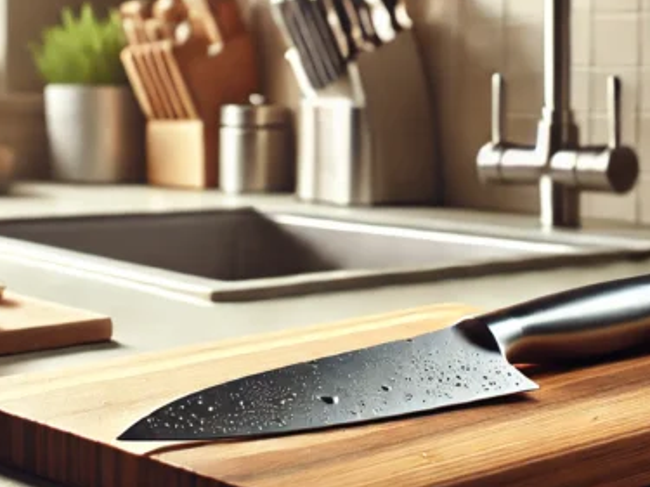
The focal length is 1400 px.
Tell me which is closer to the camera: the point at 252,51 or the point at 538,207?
the point at 538,207

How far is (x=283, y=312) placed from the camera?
1065mm

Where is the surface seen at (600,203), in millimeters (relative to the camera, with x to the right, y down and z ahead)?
(370, -54, 1875)

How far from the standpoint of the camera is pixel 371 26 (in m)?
2.03

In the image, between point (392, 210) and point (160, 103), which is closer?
point (392, 210)

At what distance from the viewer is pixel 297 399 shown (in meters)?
0.62

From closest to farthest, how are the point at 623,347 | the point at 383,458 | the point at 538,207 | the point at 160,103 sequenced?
1. the point at 383,458
2. the point at 623,347
3. the point at 538,207
4. the point at 160,103

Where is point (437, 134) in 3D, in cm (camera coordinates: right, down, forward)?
(17, -17, 211)

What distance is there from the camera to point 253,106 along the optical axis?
2.27 metres

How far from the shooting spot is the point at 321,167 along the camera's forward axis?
2066mm

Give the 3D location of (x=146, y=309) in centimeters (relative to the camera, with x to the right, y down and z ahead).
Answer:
(-14, 5, 107)

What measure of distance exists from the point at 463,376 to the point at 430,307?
0.94 ft

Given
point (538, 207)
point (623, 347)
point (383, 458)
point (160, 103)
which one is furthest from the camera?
point (160, 103)

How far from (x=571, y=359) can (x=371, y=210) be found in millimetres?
1228

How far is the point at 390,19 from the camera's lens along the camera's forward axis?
81.5 inches

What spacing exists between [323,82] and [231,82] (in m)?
0.41

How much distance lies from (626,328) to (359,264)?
3.51ft

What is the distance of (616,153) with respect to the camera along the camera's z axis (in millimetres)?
1603

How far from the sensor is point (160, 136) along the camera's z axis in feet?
8.00

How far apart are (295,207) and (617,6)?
529 millimetres

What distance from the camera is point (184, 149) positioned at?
7.79ft

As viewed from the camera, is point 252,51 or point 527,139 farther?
point 252,51

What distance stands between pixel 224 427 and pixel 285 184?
5.57 ft
